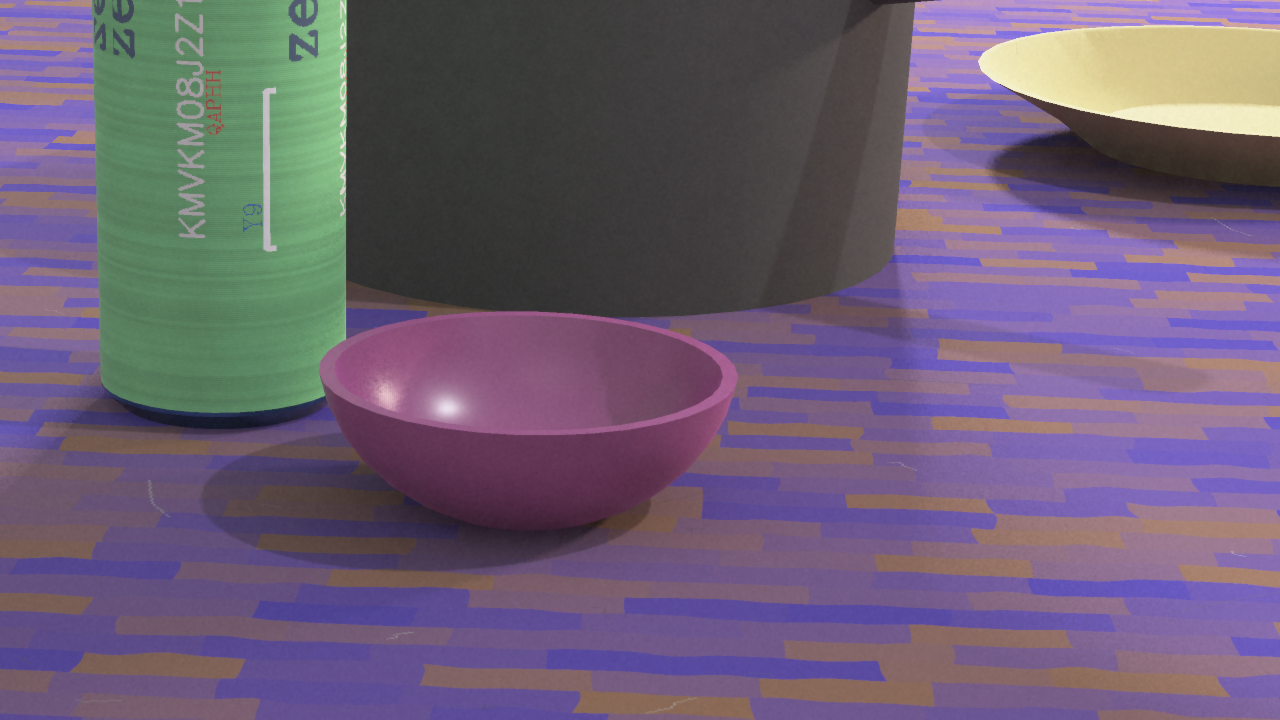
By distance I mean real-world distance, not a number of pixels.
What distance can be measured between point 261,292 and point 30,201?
8.51 inches

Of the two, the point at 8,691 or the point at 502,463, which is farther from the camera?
the point at 502,463

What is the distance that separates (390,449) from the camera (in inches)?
21.42

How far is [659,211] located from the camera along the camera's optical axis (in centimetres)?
70.0

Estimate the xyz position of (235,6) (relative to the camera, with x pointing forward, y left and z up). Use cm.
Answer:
(58.5, 8.2, 7.2)

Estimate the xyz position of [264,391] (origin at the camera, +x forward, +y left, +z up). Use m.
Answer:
(0.611, 0.079, -0.007)

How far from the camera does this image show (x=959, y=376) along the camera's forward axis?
2.193 ft

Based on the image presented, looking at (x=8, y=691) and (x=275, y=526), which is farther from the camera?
(x=275, y=526)

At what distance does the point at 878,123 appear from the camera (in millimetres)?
735

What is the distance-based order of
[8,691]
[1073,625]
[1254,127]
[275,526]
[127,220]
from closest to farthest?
[8,691] → [1073,625] → [275,526] → [127,220] → [1254,127]

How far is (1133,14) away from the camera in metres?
1.145

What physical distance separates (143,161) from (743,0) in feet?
0.537

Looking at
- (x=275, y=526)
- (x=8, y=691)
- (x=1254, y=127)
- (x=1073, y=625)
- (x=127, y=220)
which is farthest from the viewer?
(x=1254, y=127)

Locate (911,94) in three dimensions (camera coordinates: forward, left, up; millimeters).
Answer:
(979, -92, 90)

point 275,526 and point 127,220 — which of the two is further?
point 127,220

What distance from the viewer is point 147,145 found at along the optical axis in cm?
59.5

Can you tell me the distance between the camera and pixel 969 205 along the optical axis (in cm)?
82.9

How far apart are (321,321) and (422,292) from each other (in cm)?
10.0

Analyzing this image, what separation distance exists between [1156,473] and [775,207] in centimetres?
14.3

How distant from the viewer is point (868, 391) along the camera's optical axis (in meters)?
0.655

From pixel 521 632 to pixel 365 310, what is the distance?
208 mm

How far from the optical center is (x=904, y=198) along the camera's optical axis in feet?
2.739

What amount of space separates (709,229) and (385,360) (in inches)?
5.35
